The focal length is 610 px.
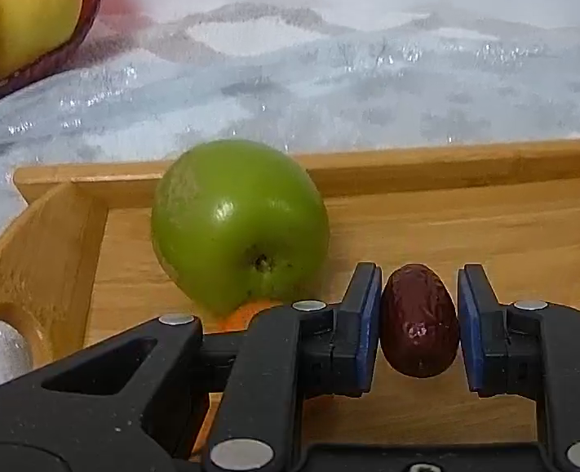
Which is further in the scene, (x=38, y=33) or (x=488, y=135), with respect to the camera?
(x=38, y=33)

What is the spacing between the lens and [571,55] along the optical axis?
0.414m

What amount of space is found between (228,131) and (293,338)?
241 millimetres

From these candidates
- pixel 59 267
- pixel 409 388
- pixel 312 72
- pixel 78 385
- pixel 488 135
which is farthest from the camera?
pixel 312 72

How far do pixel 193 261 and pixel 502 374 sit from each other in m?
0.108

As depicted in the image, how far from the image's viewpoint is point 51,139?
313mm

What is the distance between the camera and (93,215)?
0.247m

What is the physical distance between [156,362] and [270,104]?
0.914 feet

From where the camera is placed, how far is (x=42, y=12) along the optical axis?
35.1cm

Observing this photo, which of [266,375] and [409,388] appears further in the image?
[409,388]

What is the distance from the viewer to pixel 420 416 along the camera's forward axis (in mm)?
182

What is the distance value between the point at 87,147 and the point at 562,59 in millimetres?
340

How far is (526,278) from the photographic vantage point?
0.222 meters

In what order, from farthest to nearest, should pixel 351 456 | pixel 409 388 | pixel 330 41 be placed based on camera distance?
1. pixel 330 41
2. pixel 409 388
3. pixel 351 456

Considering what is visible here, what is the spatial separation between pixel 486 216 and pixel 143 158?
6.76 inches

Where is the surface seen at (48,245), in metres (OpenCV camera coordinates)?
(-0.092, 0.006, 0.218)

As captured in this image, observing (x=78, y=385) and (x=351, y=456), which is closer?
(x=351, y=456)

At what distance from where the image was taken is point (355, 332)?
0.365ft

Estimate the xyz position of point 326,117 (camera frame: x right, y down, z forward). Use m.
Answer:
(0.020, -0.067, 0.340)

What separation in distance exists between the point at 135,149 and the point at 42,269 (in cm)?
11.8

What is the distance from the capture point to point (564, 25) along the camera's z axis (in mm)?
556

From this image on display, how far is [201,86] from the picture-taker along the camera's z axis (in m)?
0.357

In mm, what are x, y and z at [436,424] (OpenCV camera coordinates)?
(42, 59, 178)
